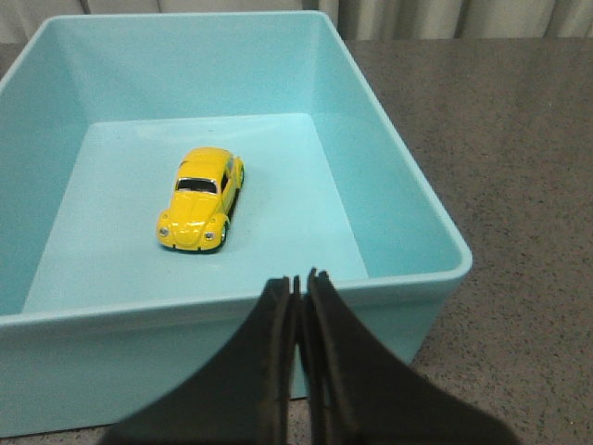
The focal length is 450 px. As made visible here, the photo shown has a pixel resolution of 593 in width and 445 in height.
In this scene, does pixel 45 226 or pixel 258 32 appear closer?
pixel 45 226

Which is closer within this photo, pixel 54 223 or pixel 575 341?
pixel 575 341

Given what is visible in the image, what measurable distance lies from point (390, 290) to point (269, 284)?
0.084 metres

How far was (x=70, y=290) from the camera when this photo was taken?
0.293 meters

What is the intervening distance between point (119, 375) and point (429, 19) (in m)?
0.611

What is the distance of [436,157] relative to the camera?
16.86 inches

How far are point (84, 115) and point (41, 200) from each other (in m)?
0.137

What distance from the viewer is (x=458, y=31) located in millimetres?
674

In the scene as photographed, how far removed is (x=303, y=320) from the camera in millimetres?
113

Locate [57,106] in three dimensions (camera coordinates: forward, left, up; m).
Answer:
(0.373, 0.195, 0.078)

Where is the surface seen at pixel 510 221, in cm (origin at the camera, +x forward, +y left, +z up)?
(36.1, -16.8, -1.5)

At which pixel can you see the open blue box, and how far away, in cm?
(408,278), 18.2 cm

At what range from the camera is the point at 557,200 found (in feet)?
1.254

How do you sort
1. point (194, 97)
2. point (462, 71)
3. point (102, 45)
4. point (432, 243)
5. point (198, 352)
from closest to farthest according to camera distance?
point (198, 352)
point (432, 243)
point (102, 45)
point (194, 97)
point (462, 71)

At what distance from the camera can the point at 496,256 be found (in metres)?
0.332

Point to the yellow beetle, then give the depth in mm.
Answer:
(201, 199), 320 mm

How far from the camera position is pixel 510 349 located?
275 millimetres

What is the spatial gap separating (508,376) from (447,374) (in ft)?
0.112

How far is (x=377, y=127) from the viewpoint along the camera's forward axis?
28.3cm
